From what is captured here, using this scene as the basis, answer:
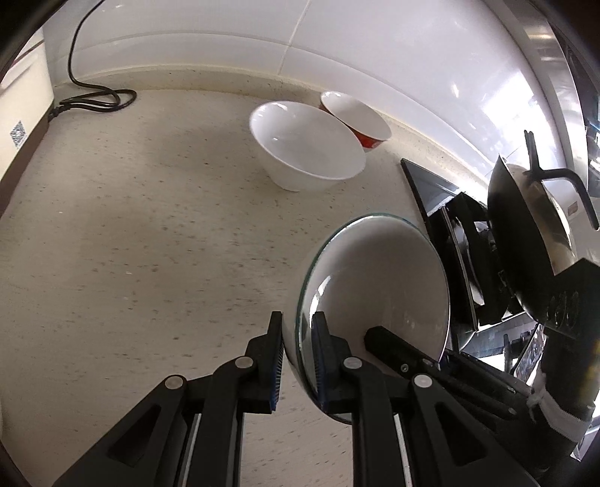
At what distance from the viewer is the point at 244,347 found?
5.97 inches

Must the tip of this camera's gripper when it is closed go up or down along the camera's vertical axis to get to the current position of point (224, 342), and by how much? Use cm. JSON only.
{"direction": "down", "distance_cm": 2.8}

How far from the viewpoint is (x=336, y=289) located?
0.14m

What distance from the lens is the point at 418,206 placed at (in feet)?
0.98

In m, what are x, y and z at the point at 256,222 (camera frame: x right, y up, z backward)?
(-0.035, 0.026, -0.195)

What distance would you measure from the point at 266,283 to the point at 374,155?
25.4cm

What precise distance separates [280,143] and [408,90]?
0.811 ft

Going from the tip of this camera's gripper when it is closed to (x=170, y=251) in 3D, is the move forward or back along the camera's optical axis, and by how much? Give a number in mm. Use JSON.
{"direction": "forward", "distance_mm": 28}

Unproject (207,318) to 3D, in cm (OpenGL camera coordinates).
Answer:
(-6.4, -4.6, -15.1)

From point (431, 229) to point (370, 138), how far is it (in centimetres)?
14.9

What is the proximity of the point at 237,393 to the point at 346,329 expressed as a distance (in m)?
0.10

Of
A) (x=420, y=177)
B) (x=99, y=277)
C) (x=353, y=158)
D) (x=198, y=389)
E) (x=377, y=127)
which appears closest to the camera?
(x=198, y=389)

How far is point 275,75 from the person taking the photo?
0.830 feet

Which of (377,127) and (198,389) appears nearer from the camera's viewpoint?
(198,389)

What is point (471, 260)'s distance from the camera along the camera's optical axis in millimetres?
264

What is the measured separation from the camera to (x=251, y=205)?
0.20m

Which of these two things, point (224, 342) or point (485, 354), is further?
point (485, 354)

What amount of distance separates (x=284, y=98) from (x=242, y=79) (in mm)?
69

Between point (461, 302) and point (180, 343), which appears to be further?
point (461, 302)

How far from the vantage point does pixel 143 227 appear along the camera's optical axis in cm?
15.7

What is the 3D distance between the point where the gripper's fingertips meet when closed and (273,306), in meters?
0.04

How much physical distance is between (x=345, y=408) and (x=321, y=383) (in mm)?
13

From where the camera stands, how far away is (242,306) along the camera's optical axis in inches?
6.44

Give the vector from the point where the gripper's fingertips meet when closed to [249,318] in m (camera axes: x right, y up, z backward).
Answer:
(-0.034, -0.013, -0.031)

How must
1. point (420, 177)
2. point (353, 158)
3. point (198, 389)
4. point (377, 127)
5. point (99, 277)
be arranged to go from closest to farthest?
1. point (198, 389)
2. point (99, 277)
3. point (353, 158)
4. point (377, 127)
5. point (420, 177)

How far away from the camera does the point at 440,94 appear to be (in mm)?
271

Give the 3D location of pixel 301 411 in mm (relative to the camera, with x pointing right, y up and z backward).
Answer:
(3, -117, -142)
